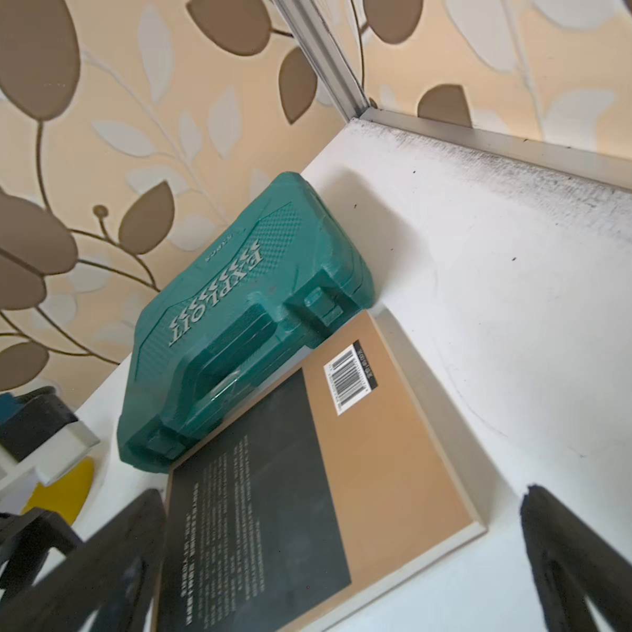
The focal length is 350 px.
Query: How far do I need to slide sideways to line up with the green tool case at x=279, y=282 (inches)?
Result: 1.7 inches to the left.
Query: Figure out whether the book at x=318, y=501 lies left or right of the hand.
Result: The book at x=318, y=501? left.
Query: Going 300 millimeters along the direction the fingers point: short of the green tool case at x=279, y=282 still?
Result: Nope
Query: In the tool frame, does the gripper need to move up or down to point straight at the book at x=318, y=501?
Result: You'd move down.
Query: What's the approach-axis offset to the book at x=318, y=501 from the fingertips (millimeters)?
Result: 71 millimeters along the approach axis.
